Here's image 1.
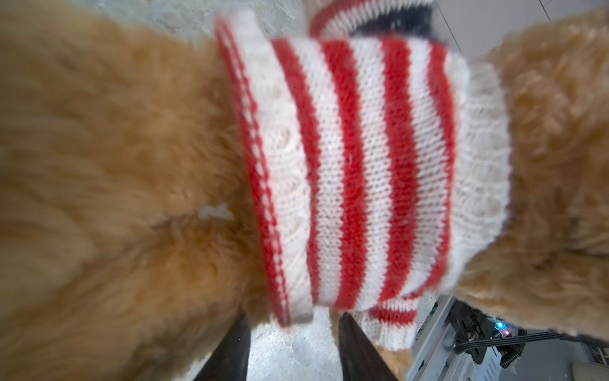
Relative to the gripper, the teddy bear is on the left.
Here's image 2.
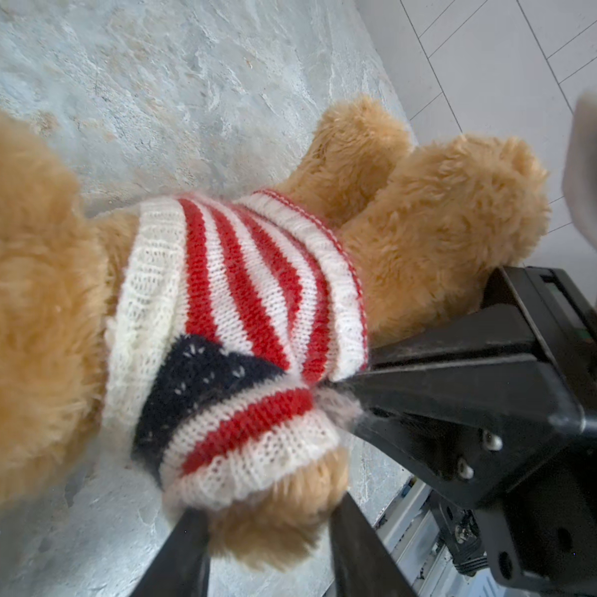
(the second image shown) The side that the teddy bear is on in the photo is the left.
